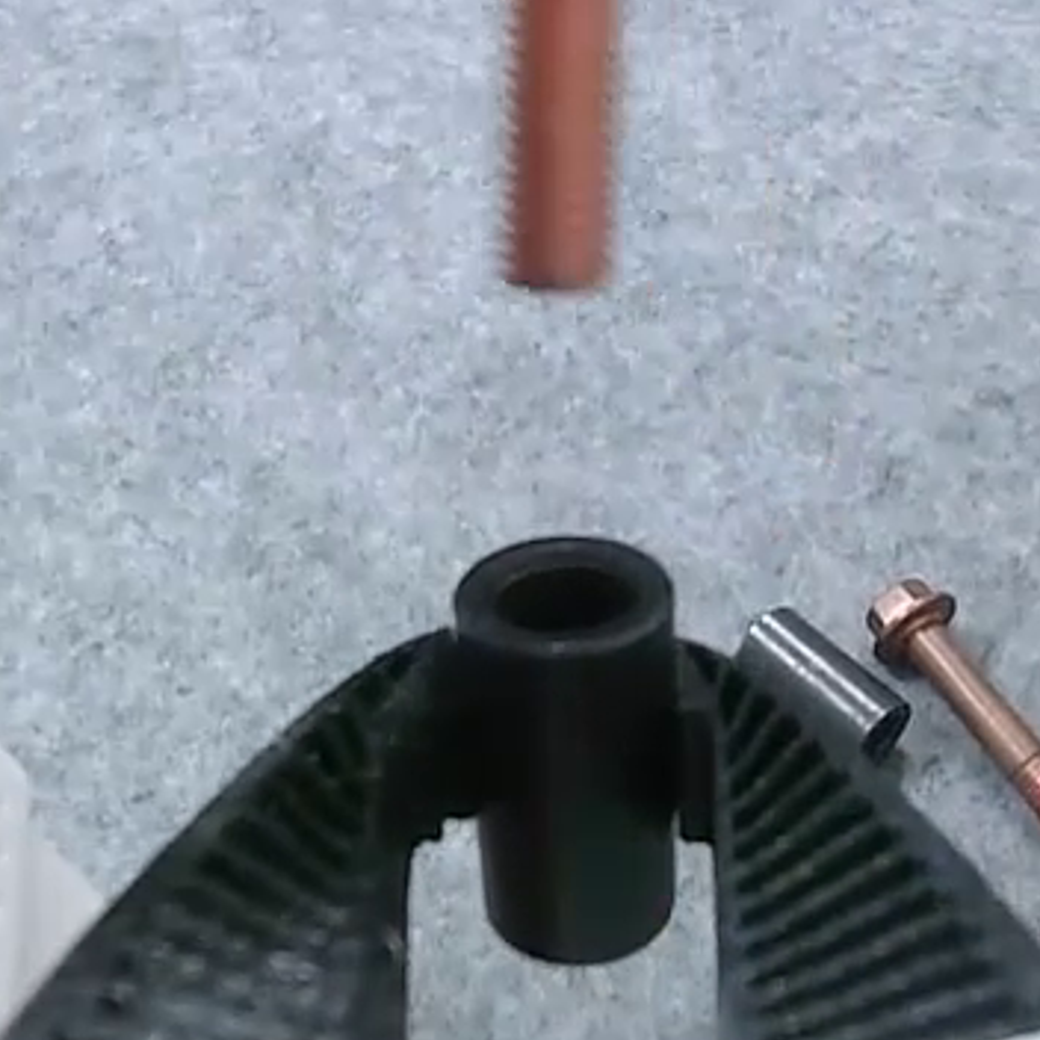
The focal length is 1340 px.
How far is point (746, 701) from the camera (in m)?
0.124
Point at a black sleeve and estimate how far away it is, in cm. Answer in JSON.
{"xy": [568, 754], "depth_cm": 12.2}
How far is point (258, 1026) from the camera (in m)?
0.086
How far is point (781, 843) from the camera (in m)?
0.106
